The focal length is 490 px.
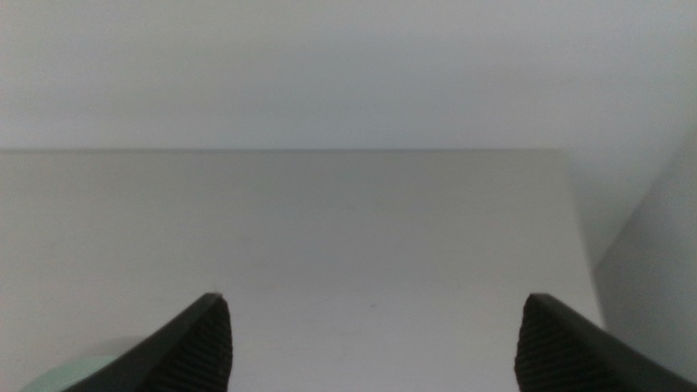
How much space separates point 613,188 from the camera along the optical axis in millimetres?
703

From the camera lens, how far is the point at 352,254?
22.19 inches

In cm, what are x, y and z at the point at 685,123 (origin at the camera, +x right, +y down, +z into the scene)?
(40.6, -8.6, 59.5)

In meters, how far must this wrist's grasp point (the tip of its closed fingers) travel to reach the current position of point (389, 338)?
0.404

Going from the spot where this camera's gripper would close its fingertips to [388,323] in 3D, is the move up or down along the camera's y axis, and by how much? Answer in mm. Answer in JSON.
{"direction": "down", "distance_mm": 103}

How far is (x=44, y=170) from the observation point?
2.129 ft

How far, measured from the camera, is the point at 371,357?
0.494m

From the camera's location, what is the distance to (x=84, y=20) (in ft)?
1.692

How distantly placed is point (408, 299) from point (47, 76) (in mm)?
492

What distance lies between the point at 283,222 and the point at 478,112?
0.270 metres

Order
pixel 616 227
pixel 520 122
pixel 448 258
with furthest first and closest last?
1. pixel 616 227
2. pixel 520 122
3. pixel 448 258

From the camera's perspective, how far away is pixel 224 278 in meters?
0.554

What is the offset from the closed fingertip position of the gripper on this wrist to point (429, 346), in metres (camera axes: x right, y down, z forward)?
(0.075, 0.121, 0.378)

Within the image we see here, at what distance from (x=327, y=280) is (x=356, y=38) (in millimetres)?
261

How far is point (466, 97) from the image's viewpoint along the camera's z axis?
1.886 ft

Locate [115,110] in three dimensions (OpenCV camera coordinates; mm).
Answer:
(-292, -106, 621)

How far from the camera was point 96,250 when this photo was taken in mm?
575

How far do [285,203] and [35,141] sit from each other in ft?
1.194

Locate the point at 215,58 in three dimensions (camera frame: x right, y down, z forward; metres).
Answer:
(-0.147, -0.150, 0.542)

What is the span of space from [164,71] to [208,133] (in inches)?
4.14

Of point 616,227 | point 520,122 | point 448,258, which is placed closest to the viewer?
point 448,258

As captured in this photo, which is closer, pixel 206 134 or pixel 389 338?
pixel 389 338

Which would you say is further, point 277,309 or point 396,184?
point 396,184

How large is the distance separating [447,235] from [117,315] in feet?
1.223

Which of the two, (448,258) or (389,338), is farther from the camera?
(448,258)

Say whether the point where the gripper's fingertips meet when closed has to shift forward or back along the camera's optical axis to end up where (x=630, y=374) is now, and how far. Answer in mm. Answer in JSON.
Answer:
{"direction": "back", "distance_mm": 39}

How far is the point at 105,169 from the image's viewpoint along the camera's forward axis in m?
0.647
